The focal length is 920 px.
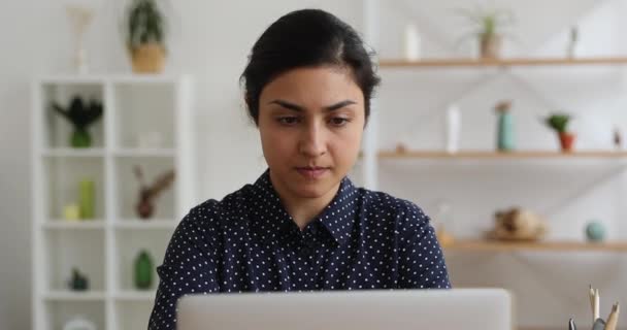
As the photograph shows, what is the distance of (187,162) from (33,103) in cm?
74

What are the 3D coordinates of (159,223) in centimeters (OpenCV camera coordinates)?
(-69, 26, 415)

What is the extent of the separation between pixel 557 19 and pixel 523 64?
38 centimetres

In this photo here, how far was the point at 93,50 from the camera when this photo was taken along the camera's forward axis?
4434 millimetres

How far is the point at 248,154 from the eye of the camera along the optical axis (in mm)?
4371

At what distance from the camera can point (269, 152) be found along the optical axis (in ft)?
4.49

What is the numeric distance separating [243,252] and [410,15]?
3.05 m

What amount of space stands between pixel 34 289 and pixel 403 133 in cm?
184

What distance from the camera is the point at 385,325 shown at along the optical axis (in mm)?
920

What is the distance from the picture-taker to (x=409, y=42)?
13.7 ft

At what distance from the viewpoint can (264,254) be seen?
146 centimetres

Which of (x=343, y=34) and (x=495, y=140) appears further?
(x=495, y=140)

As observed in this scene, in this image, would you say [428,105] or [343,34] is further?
[428,105]

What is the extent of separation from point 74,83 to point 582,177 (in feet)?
7.75

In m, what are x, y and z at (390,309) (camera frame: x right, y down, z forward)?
(0.08, 0.14, 0.92)

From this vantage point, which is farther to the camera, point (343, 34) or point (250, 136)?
point (250, 136)

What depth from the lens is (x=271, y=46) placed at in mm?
1399

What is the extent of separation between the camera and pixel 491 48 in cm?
409

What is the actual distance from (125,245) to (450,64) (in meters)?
1.74

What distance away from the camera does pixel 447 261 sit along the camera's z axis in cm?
438

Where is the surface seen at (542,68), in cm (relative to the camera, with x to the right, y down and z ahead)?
(106, -45, 428)
